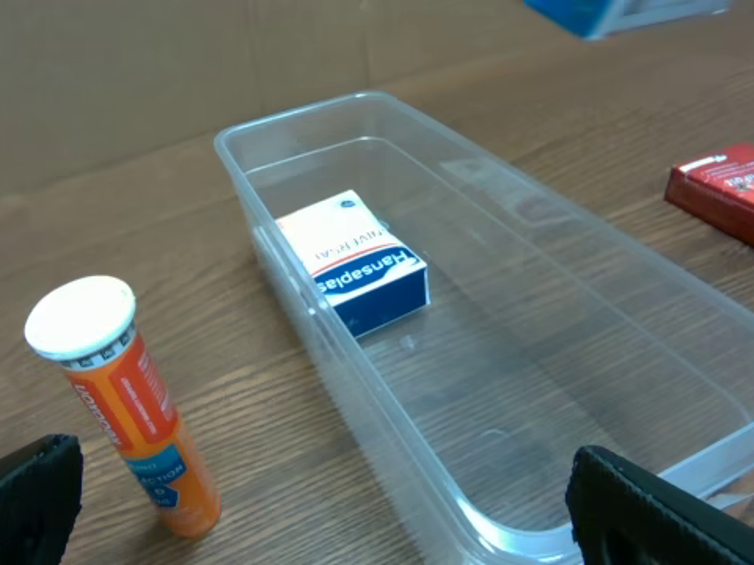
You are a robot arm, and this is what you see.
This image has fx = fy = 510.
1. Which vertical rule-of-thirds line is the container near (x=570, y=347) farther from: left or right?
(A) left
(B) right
A
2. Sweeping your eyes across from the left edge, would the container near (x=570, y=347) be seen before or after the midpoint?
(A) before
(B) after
B
